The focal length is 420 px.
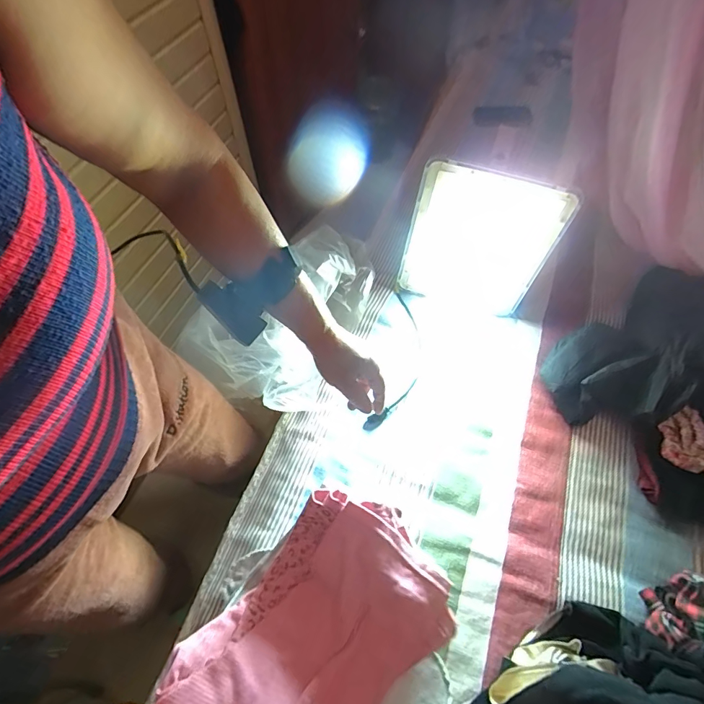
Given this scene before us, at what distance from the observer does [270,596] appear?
484mm

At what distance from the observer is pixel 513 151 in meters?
1.297

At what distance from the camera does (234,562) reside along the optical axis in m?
0.570

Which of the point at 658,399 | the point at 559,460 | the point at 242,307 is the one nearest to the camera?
the point at 242,307

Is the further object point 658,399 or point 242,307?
point 658,399

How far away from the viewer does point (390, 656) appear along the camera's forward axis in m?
0.455

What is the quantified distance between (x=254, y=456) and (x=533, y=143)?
3.916ft

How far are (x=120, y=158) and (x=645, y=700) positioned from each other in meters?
0.640

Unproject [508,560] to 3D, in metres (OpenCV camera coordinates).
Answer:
(0.213, 0.284, 0.570)

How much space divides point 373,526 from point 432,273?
48.7 centimetres

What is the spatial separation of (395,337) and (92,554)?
0.544m

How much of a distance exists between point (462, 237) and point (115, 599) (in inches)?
29.57

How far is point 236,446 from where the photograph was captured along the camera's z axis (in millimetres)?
720

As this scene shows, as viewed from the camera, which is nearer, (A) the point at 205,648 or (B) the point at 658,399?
(A) the point at 205,648

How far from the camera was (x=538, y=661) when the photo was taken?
49.4 cm

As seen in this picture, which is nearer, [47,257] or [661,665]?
[47,257]

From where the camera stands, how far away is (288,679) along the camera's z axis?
43.2 centimetres

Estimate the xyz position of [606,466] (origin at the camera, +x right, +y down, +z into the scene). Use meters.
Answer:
(0.387, 0.173, 0.634)

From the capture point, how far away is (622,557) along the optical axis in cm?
57.8

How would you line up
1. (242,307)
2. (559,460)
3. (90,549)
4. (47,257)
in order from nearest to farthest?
(47,257)
(242,307)
(90,549)
(559,460)

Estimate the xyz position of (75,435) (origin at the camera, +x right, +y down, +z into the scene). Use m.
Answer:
(-0.178, 0.054, 0.269)

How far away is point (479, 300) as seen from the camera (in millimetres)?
800

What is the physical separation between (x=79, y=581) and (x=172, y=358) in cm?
28.4
